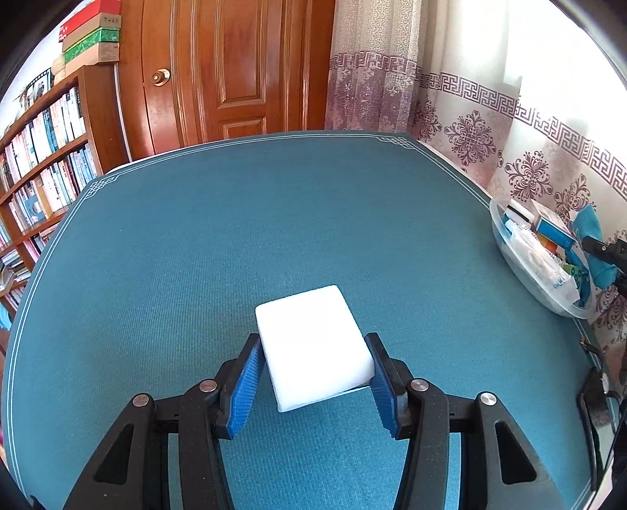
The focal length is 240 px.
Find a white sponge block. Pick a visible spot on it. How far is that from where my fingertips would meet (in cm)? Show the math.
Where the fingertips would meet: pixel (315, 338), depth ≈ 13.1 cm
White sponge block: pixel (316, 353), depth ≈ 9.9 cm
Ahead = object depth − fingertip depth = 9.9 − 13.1 = -3.2 cm
Right of the fingertips ≈ 0.1 cm
Down from the fingertips ≈ -0.2 cm
Distance = √(ahead² + right² + down²) = √((-3.2)² + 0.1² + (-0.2)²) = 3.2 cm
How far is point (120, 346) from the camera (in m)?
0.14
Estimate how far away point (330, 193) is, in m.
0.29
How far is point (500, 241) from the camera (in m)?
0.23
